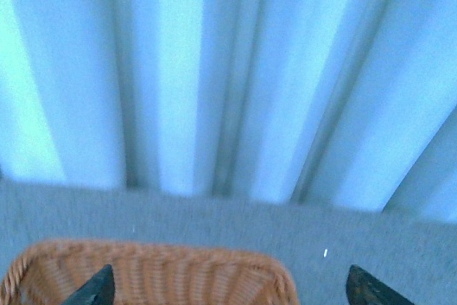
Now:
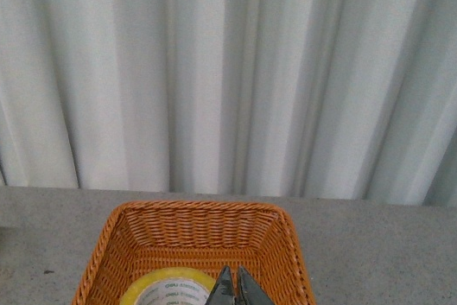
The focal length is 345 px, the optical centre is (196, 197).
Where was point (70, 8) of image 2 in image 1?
out of view
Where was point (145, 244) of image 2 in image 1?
hidden
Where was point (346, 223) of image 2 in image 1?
[368, 256]
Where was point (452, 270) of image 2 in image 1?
out of view
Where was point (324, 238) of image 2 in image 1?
[336, 286]
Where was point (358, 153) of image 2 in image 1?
[400, 156]
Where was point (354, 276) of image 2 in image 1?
out of view
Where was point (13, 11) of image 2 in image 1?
out of view
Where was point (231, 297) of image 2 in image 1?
on the gripper
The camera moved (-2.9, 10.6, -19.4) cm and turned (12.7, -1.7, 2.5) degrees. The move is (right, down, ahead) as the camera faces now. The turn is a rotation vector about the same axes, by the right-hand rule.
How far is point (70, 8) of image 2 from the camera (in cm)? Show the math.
In image 1: out of view, so can't triangulate
Depth by eye ≈ 49.0 cm
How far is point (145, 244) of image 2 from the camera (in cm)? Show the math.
In image 1: hidden, so can't triangulate
Depth by eye ≈ 49.2 cm
